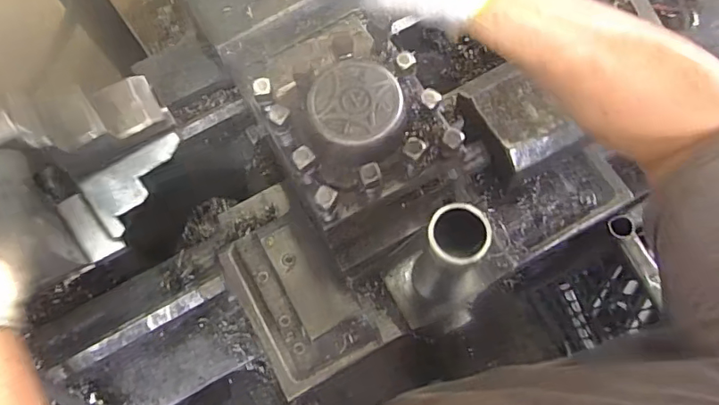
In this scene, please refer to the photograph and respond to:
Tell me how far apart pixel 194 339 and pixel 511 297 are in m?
1.013

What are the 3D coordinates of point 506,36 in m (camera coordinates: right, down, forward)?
(0.092, -0.104, 0.328)

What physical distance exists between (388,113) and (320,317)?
0.274 metres

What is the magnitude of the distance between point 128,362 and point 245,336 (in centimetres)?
15.2

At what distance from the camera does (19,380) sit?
380 millimetres

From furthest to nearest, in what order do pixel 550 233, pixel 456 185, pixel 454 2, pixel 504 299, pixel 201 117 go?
pixel 504 299
pixel 201 117
pixel 550 233
pixel 456 185
pixel 454 2

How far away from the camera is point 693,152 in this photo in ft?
1.085

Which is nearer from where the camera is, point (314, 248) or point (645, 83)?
point (645, 83)

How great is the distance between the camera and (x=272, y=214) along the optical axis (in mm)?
690

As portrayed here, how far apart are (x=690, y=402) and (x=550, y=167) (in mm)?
439

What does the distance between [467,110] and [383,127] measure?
0.189 metres

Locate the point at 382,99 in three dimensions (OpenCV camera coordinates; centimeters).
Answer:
(2.0, -8.9, 45.6)

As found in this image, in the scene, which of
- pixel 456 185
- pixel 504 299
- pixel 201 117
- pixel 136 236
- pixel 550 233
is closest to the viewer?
pixel 456 185

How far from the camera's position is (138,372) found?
2.262 feet

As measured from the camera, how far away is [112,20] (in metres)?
1.005

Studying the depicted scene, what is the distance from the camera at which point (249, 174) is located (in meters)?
0.794

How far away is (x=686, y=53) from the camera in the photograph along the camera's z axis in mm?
341

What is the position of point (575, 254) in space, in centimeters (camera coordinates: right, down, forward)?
(46.4, 11.2, 112.7)

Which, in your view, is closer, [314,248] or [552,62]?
[552,62]

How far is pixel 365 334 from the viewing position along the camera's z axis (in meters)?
0.608

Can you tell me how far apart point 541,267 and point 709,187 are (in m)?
1.013

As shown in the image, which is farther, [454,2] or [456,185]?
[456,185]

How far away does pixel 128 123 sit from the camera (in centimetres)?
51.8
